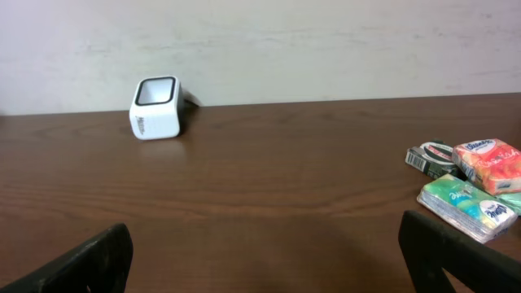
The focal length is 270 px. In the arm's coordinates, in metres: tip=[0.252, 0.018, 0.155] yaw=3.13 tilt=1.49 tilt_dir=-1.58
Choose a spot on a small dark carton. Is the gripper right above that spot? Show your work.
Small dark carton: at (431, 156)
Spot straight below the gripper: below the image
Error right in the image: about 0.228 m
Error up in the image: about 0.245 m
Image right, in the arm's axes = (cos(yaw), sin(yaw)) = (cos(3.13), sin(3.13)) = (-1.000, 0.012)
Image up, in the arm's axes = (-sin(yaw), cos(yaw)) = (-0.012, -1.000)
Move = error right * image right + error up * image up = 0.228 * (-1.000, 0.012) + 0.245 * (-0.012, -1.000) = (-0.231, -0.242) m
New position = tip + move = (0.252, 0.018) + (-0.231, -0.242) = (0.021, -0.224) m
Distance to move = sqrt((-0.231)^2 + (-0.242)^2) = 0.335 m
Lined up (within 0.02 m)? 0.335 >= 0.02, so no
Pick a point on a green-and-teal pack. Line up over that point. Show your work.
Green-and-teal pack: at (466, 203)
Spot straight below the gripper: below the image
Error right in the image: about 0.210 m
Error up in the image: about 0.146 m
Image right, in the arm's axes = (cos(yaw), sin(yaw)) = (cos(3.13), sin(3.13)) = (-1.000, 0.012)
Image up, in the arm's axes = (-sin(yaw), cos(yaw)) = (-0.012, -1.000)
Move = error right * image right + error up * image up = 0.210 * (-1.000, 0.012) + 0.146 * (-0.012, -1.000) = (-0.212, -0.143) m
New position = tip + move = (0.252, 0.018) + (-0.212, -0.143) = (0.040, -0.125) m
Distance to move = sqrt((-0.212)^2 + (-0.143)^2) = 0.256 m
Lined up to begin with (within 0.02 m)? 0.256 >= 0.02, so no
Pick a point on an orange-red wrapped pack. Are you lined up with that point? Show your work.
Orange-red wrapped pack: at (488, 165)
Spot straight below the gripper: below the image
Error right in the image: about 0.255 m
Error up in the image: about 0.185 m
Image right, in the arm's axes = (cos(yaw), sin(yaw)) = (cos(3.13), sin(3.13)) = (-1.000, 0.012)
Image up, in the arm's axes = (-sin(yaw), cos(yaw)) = (-0.012, -1.000)
Move = error right * image right + error up * image up = 0.255 * (-1.000, 0.012) + 0.185 * (-0.012, -1.000) = (-0.257, -0.182) m
New position = tip + move = (0.252, 0.018) + (-0.257, -0.182) = (-0.005, -0.164) m
Distance to move = sqrt((-0.257)^2 + (-0.182)^2) = 0.315 m
Lined up (within 0.02 m)? 0.315 >= 0.02, so no
